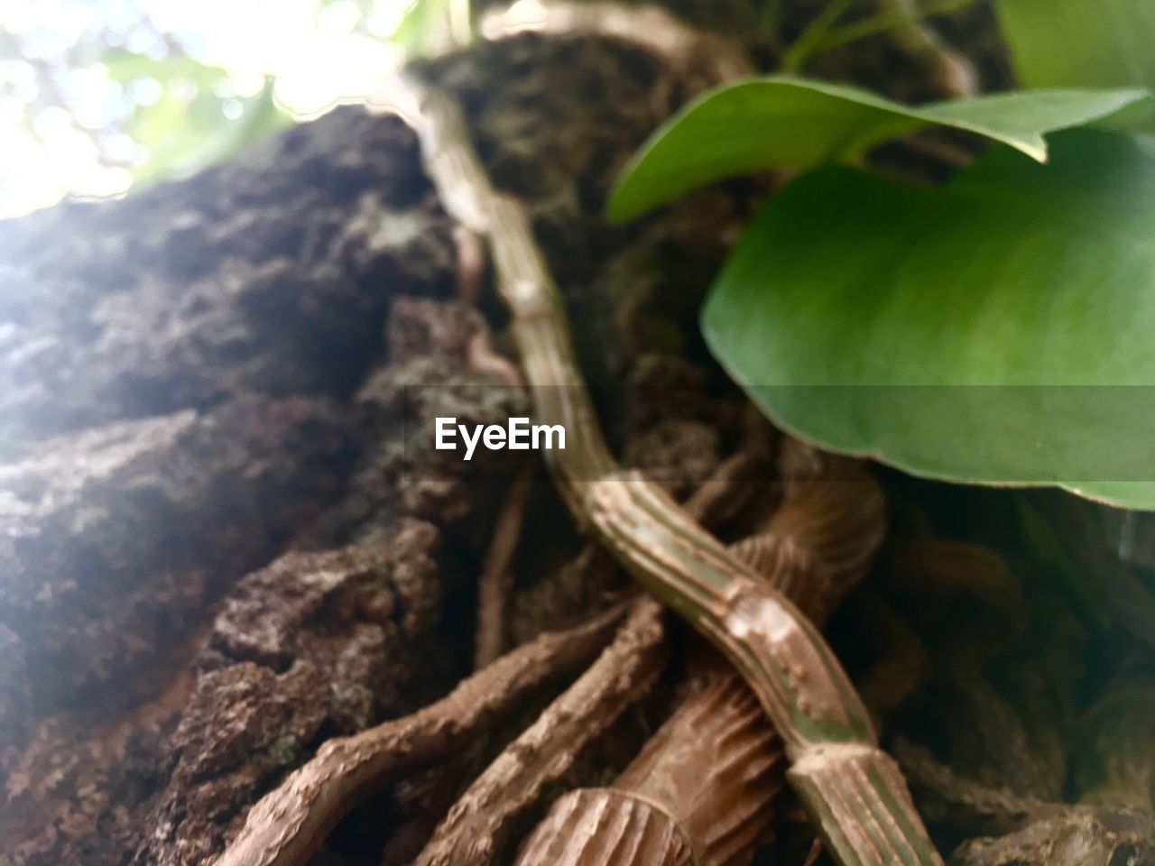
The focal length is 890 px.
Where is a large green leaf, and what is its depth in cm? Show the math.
Location: (830, 132)
Edge pixels: (636, 155), (1145, 95)
Span in the image = √((1145 − 636)² + (155 − 95)²) = 513 px
Physical span ≈ 10.0 cm
Distance = focal length × physical span / span in the image = 890 × 10.0 / 513 = 17.3 cm
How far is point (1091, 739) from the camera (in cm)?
15.2
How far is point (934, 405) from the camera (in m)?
0.149
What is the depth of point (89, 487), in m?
0.154
